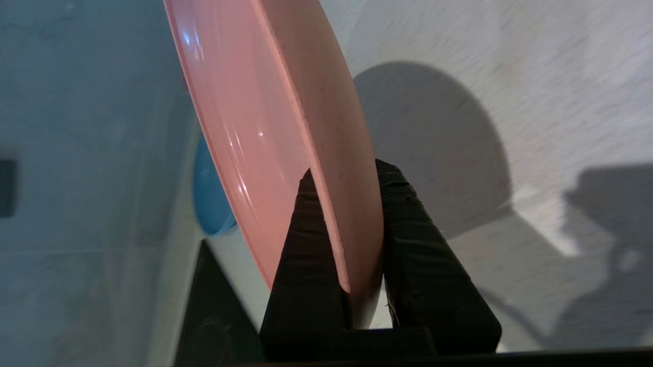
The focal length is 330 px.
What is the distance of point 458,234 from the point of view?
0.839 ft

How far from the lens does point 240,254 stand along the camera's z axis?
48.6 cm

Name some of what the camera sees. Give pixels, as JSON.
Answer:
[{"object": "blue round dish", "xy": [211, 204]}]

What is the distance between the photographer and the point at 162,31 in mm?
550

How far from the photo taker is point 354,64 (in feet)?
1.16

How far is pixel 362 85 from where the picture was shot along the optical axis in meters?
0.34

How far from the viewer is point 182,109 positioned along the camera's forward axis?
611 mm
